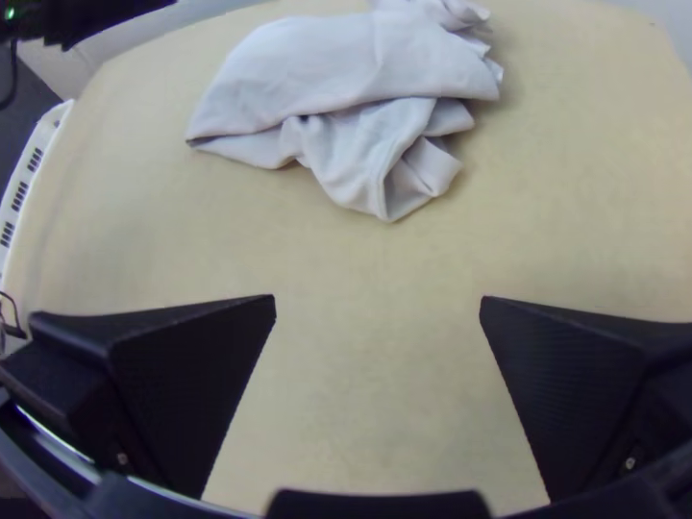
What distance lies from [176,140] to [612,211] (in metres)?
0.458

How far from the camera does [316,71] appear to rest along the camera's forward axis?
0.844ft

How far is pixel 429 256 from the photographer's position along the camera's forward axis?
8.97 inches

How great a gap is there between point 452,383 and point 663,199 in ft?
0.774

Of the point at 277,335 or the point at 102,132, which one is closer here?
the point at 277,335

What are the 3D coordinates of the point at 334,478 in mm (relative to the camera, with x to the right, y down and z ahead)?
(-12, 159, 200)

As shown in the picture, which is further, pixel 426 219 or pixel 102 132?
pixel 102 132

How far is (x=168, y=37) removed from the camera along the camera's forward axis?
48.5 centimetres

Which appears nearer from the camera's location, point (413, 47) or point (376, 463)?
point (376, 463)

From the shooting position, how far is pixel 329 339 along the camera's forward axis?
0.758 feet

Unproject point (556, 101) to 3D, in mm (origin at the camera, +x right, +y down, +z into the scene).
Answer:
(189, -140, 229)

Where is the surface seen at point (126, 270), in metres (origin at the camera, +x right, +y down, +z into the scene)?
(-0.247, 0.020, 0.311)

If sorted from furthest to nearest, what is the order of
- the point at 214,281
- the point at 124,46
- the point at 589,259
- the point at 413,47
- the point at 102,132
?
the point at 124,46
the point at 102,132
the point at 214,281
the point at 413,47
the point at 589,259

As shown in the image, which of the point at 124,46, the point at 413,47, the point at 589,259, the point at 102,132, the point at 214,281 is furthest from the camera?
the point at 124,46

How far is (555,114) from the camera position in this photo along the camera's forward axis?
226mm

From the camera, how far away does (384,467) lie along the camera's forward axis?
0.195 meters

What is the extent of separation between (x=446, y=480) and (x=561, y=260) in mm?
174

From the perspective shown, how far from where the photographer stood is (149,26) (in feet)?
1.969

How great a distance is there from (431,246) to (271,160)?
164mm

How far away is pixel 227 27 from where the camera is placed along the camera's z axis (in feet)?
1.360

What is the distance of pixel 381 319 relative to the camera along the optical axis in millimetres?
225

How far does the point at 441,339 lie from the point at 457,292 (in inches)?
1.33

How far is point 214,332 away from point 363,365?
159mm
